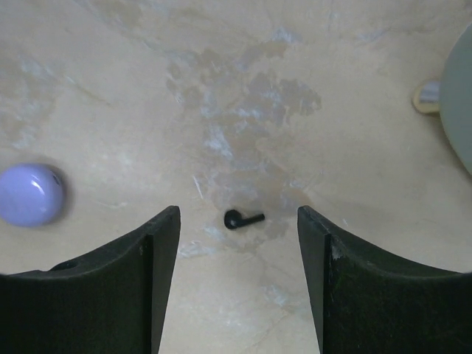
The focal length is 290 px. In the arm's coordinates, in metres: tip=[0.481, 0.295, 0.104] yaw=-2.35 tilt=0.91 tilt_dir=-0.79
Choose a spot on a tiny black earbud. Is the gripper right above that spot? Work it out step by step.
Tiny black earbud: pixel (234, 220)
Going straight down, the gripper lands at: (238, 202)
Error right in the image: about -0.003 m
Error up in the image: about -0.016 m
Image right, in the arm's axes = (cos(yaw), sin(yaw)) = (cos(-2.35), sin(-2.35)) = (-0.703, -0.711)
Image up, in the arm's axes = (-sin(yaw), cos(yaw)) = (0.711, -0.703)
Move = error right * image right + error up * image up = -0.003 * (-0.703, -0.711) + (-0.016) * (0.711, -0.703) = (-0.009, 0.013) m
Goal = tip + move = (0.481, 0.295) + (-0.009, 0.013) = (0.472, 0.308) m
Distance to move = sqrt((-0.009)^2 + 0.013^2) = 0.016 m
Lined up (within 0.02 m)? 0.016 < 0.02, so yes
